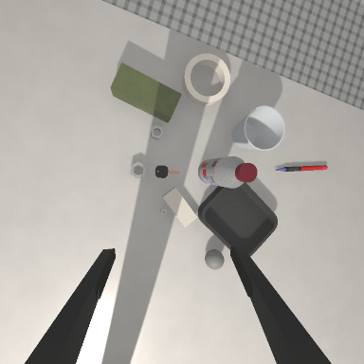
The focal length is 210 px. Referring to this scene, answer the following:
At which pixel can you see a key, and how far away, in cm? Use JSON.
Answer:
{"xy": [163, 172], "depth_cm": 45.8}

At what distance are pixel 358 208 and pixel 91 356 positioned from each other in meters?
0.75

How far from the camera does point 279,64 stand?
3.854ft

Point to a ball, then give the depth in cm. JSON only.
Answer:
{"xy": [214, 259], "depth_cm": 45.7}

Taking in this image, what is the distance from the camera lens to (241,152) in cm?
49.9

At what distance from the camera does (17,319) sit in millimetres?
413

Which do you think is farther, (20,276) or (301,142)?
(301,142)

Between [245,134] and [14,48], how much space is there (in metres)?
0.48

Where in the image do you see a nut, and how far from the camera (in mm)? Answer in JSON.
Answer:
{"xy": [138, 164], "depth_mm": 432}

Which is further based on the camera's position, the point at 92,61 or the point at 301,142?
the point at 301,142

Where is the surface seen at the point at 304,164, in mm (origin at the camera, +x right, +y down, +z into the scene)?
(302, -44, 537)

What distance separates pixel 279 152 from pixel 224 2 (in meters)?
1.02

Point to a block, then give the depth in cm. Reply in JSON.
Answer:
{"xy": [145, 93], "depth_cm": 39.9}

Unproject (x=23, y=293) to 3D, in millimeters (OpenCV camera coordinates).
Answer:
(-332, 232, 412)

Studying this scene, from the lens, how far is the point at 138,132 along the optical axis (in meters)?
0.45

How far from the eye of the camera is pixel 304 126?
0.53 m

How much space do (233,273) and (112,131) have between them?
1.426ft

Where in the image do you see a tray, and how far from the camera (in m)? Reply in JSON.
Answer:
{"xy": [238, 217], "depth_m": 0.504}

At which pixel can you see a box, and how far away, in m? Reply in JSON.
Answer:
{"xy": [179, 207], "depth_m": 0.454}

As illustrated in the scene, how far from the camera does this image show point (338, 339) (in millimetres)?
592

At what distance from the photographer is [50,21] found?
15.55 inches

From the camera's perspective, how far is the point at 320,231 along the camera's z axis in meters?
0.56
